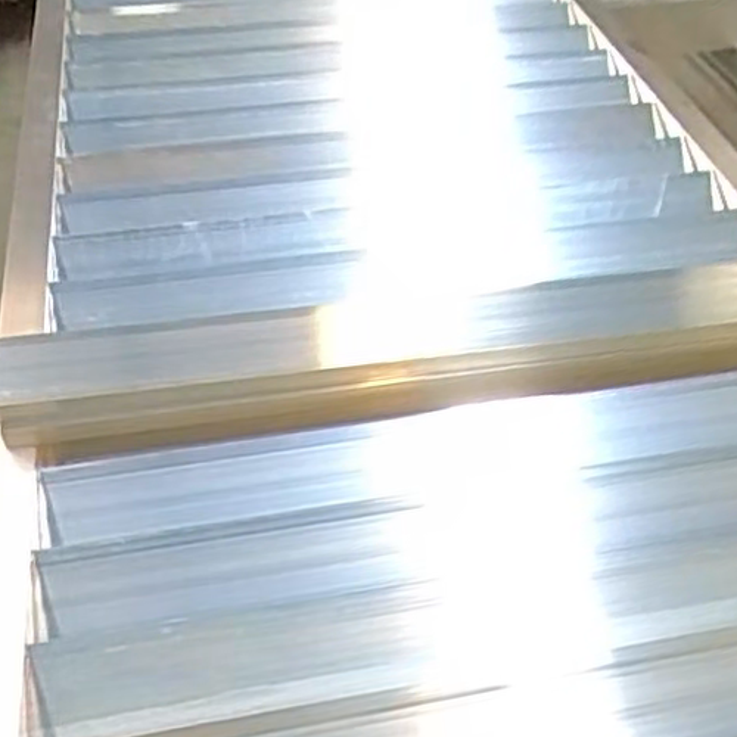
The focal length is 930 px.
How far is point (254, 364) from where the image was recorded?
2.422 ft

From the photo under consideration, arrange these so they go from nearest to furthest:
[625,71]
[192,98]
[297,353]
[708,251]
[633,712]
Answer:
[633,712] → [297,353] → [708,251] → [192,98] → [625,71]

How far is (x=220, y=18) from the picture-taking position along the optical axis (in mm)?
1212

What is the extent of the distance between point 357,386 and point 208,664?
24.6 cm

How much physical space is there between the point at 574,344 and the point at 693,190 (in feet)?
1.114

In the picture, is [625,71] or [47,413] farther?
[625,71]

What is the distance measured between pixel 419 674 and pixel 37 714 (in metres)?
0.246

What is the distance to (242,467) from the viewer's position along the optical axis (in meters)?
0.720

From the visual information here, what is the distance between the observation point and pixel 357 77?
117.0 centimetres

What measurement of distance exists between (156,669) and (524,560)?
0.871 feet

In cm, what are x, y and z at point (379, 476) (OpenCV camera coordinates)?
(0.9, 8.4, 71.6)

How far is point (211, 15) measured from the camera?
1.219m

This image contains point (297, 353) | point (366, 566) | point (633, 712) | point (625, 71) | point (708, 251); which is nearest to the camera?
point (633, 712)

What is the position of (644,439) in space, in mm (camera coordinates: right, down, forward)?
(226, 58, 754)

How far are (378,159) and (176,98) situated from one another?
25.1 centimetres

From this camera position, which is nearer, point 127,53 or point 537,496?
point 537,496

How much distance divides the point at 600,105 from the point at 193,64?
503 millimetres

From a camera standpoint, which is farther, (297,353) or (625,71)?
(625,71)

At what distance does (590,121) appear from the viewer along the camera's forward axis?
3.647 feet

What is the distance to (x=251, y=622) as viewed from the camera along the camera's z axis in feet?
2.046

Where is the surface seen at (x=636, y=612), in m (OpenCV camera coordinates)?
(0.191, 0.174, 0.657)

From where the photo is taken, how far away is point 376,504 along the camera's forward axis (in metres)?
0.700

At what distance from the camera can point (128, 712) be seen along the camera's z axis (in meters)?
0.602
